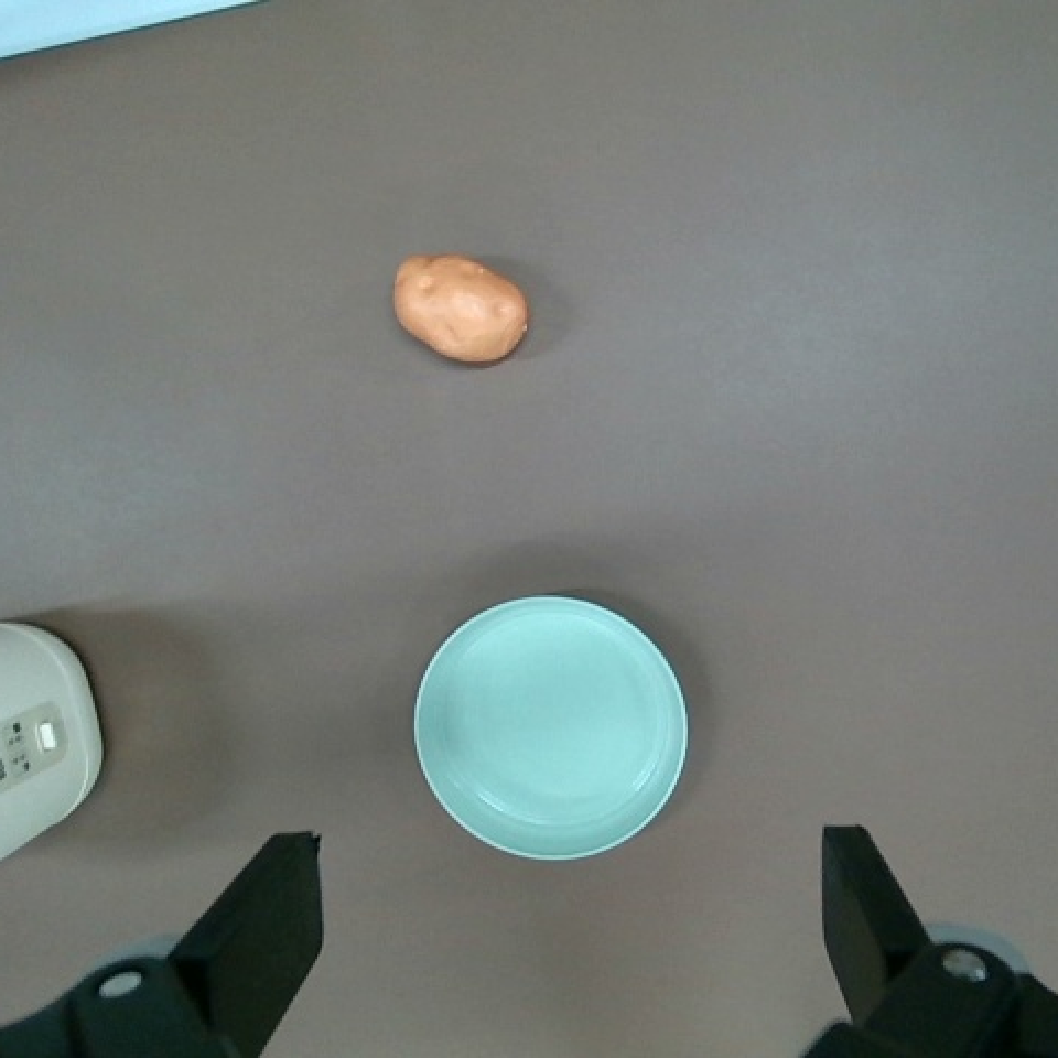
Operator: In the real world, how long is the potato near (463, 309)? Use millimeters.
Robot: 92
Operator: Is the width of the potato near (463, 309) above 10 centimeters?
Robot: no
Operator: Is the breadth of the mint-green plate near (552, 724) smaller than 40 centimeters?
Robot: yes
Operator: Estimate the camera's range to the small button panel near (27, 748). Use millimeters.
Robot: 566
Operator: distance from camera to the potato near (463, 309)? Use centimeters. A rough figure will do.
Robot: 55
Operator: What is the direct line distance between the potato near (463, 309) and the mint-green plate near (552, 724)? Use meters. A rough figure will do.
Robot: 0.30
